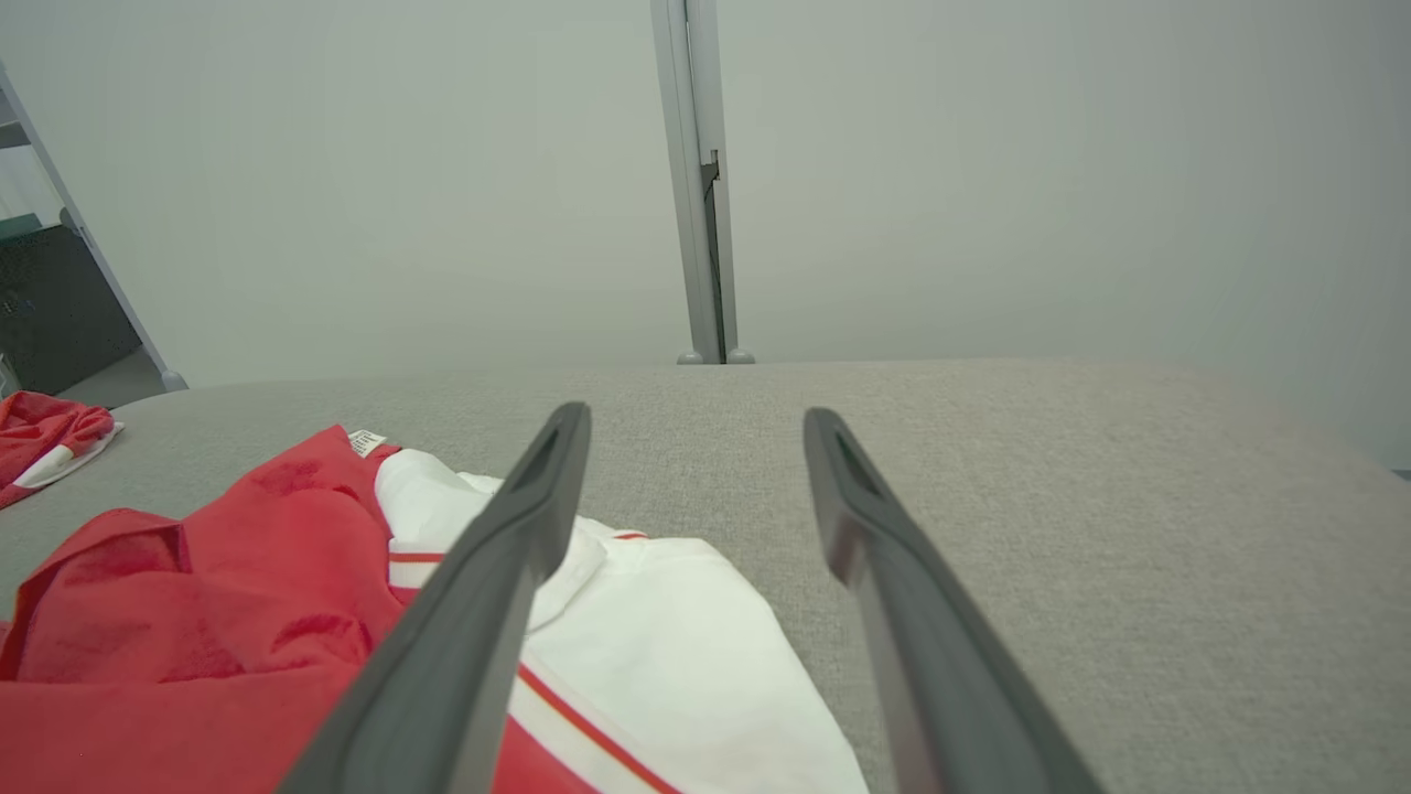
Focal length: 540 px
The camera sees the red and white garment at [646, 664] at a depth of 18.7 cm.
